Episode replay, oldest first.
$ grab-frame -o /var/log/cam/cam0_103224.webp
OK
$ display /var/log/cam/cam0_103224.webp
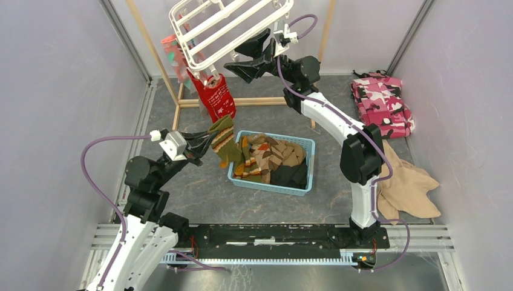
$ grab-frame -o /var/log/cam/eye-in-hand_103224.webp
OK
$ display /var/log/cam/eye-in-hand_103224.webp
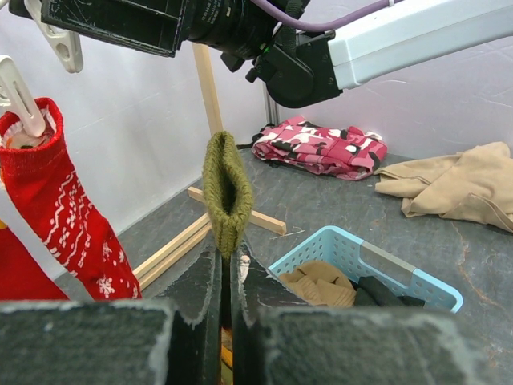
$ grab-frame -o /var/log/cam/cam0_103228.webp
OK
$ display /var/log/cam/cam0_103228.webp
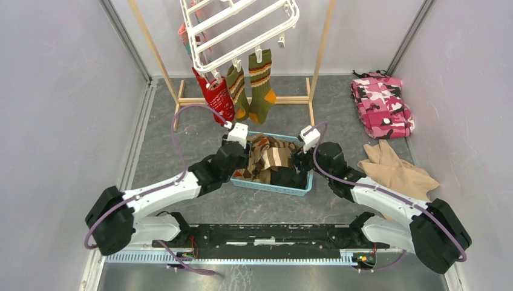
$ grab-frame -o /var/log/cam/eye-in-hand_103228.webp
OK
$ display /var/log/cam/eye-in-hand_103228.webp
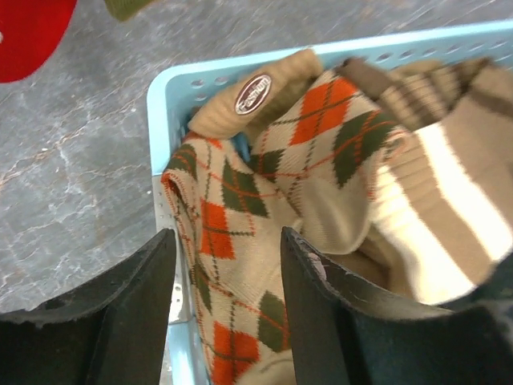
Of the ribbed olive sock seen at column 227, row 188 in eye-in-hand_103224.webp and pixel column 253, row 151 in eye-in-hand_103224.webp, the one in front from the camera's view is the ribbed olive sock seen at column 227, row 188 in eye-in-hand_103224.webp.
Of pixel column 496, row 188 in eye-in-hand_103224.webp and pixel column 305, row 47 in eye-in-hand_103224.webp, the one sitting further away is pixel column 496, row 188 in eye-in-hand_103224.webp.
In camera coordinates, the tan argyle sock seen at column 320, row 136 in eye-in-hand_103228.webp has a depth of 202 mm.
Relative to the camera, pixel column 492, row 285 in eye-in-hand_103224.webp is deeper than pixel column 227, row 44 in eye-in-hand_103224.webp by 217 mm.
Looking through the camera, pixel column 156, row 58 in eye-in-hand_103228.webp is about 294 mm away.
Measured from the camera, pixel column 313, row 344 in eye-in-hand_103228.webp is 91 mm away.
